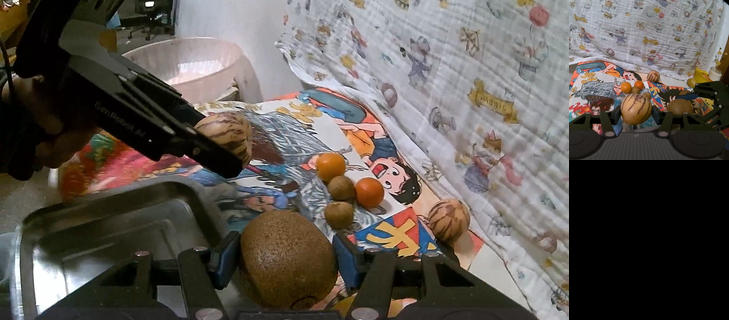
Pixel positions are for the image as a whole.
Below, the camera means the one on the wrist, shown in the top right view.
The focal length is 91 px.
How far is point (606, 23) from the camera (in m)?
0.274
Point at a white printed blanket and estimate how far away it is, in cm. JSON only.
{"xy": [635, 31], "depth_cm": 30.9}
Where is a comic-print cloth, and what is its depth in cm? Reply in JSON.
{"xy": [596, 89], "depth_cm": 24.8}
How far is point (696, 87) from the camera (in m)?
0.203
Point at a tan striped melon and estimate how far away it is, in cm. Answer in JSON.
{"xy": [636, 109], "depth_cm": 12.8}
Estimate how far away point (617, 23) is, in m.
0.282
